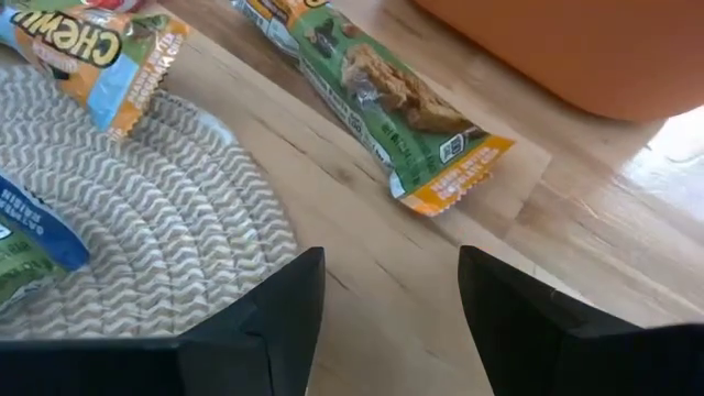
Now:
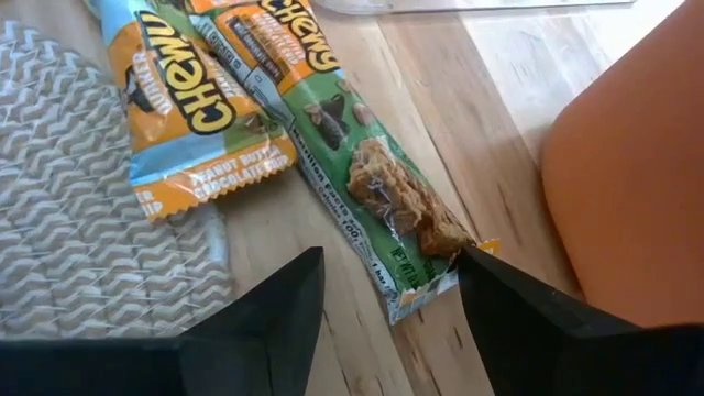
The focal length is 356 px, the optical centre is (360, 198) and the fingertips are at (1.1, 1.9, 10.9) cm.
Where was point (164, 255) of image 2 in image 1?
[191, 153]
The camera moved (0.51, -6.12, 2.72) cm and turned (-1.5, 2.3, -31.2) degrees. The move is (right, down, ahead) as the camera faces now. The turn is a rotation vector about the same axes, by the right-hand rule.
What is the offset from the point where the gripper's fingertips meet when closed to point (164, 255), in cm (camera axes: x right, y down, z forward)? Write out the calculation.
Match in image 1: (191, 153)
Lens distortion: small
With the camera's turn undone = (191, 153) rotated by (1.5, -2.3, 31.2) degrees = (224, 56)
Shift in y = 56 − 255 = -199 px
Pixels from centre = 56 − 198 = -142 px
Depth = (focal length × move down − pixels from centre × move ahead) ÷ shift = (356 × (-6.12) − (-142) × 2.72) ÷ (-199) = (-2178.72 − (-386.24)) ÷ (-199) = -1792.48 ÷ (-199) = 9.0 cm
Right of the camera = (x − centre x) × depth ÷ focal length = (164 − 360) × 9.0 ÷ 356 = -5.0 cm
Down from the camera = (y − centre y) × depth ÷ focal length = (255 − 198) × 9.0 ÷ 356 = 1.4 cm
Offset = (right, down, depth) − fingertips = (-5.0, 1.4, 9.0) − (1.1, 1.9, 10.9) = (-6.1, -0.5, -1.9) cm
Between the fingers? no
